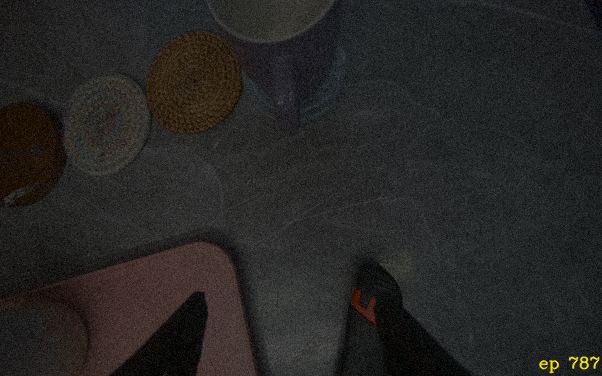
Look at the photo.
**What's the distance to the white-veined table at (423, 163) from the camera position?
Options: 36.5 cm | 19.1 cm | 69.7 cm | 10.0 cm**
19.1 cm

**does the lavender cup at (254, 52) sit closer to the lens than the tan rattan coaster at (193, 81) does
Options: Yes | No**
Yes

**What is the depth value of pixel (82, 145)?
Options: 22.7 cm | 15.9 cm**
22.7 cm

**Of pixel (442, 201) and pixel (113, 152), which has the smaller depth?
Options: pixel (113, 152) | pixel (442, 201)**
pixel (442, 201)

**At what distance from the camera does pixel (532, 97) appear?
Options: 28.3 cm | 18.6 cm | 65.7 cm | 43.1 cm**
18.6 cm

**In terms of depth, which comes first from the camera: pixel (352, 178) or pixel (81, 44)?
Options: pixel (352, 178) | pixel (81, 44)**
pixel (352, 178)

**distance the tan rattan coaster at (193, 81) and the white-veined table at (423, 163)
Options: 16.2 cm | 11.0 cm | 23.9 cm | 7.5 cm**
23.9 cm

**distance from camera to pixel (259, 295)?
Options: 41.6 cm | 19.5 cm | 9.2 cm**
19.5 cm

